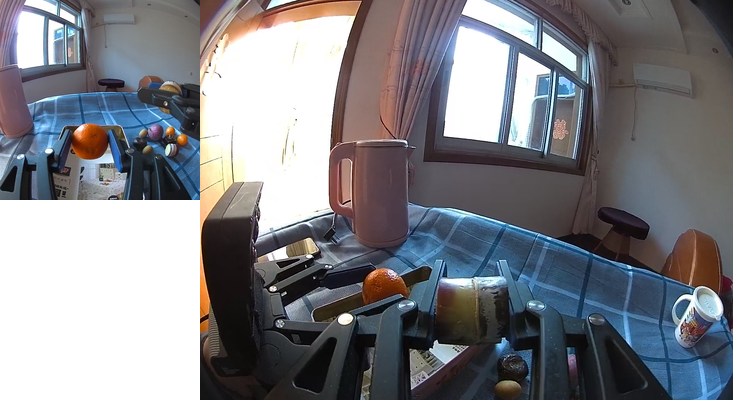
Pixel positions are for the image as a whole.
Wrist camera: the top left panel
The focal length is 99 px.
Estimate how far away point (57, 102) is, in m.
0.401
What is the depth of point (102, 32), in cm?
205.2
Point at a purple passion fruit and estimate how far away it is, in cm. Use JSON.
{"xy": [155, 132], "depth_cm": 21.8}
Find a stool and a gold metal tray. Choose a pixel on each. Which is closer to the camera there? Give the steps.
Stool: at (111, 84), depth ≈ 202.1 cm
Gold metal tray: at (122, 133), depth ≈ 21.9 cm
Compare the depths: 21.9 < 202.1
Closer to the camera: gold metal tray
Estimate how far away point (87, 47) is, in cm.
206.7
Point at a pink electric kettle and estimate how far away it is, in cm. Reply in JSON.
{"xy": [10, 102], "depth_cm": 23.3}
